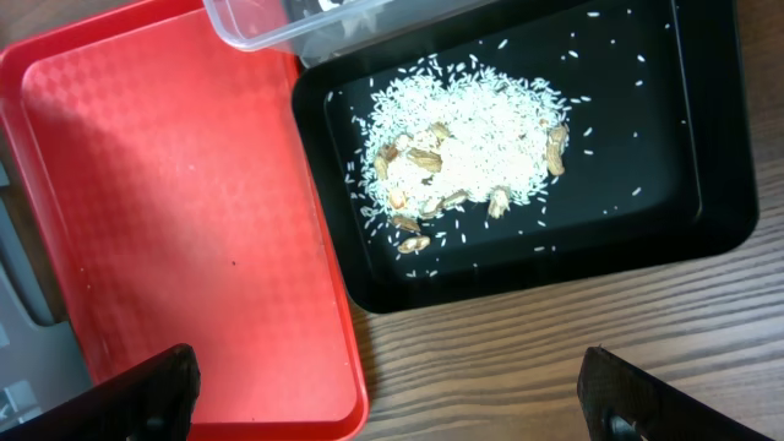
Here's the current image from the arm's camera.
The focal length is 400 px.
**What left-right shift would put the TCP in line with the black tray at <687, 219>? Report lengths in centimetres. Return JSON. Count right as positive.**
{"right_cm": 21.2}

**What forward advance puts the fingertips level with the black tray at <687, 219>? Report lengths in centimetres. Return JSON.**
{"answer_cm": 18.4}

